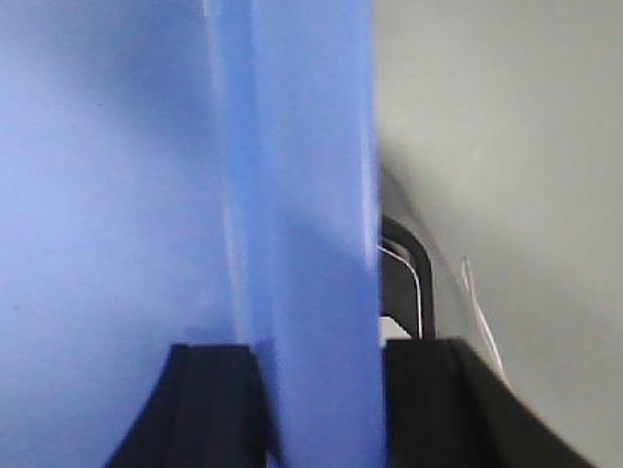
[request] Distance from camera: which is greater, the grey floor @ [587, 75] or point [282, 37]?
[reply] The grey floor @ [587, 75]
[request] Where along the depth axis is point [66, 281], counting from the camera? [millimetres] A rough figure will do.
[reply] 152 mm
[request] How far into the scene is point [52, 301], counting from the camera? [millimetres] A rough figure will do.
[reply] 153 mm
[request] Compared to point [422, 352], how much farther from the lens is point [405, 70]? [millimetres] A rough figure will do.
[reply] 856 mm
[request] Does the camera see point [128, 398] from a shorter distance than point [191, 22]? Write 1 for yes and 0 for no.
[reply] 0
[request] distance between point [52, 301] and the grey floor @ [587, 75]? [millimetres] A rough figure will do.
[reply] 875 mm
